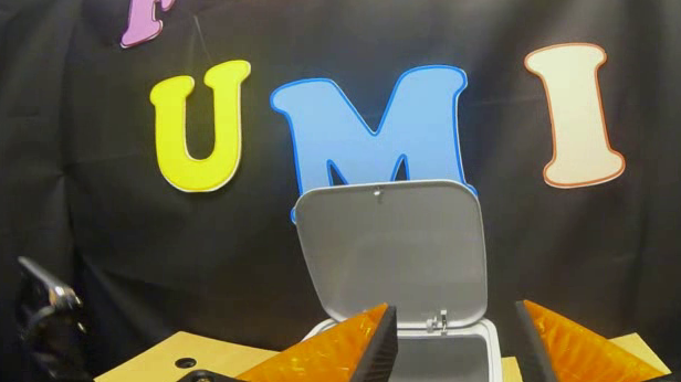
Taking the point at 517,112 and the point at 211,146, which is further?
the point at 211,146

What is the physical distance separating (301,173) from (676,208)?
0.723 meters

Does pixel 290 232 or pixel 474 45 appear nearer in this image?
pixel 474 45

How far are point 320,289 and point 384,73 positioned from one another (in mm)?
419

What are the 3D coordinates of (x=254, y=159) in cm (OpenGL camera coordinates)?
(-17.0, 6.4, -68.1)

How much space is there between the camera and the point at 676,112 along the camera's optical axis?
16.86 inches

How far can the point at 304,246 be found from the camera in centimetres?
38.8

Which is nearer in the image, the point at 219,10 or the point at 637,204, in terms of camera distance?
the point at 637,204

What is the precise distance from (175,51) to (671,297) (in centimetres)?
127.5

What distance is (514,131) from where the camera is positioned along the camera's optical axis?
1.763 feet

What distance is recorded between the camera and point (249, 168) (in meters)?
0.686

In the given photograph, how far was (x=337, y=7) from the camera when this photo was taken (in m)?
0.607

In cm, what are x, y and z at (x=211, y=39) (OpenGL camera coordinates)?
(-31.7, 36.0, -69.9)

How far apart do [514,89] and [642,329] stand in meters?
0.642

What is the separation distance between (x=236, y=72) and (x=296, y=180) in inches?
11.22

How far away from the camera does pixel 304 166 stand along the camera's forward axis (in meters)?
0.642

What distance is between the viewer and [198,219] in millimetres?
735

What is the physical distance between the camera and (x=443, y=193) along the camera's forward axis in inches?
12.65

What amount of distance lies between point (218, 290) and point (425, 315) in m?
0.537

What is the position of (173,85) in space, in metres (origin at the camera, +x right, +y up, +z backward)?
(-0.413, 0.253, -0.736)

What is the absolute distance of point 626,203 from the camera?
491 mm
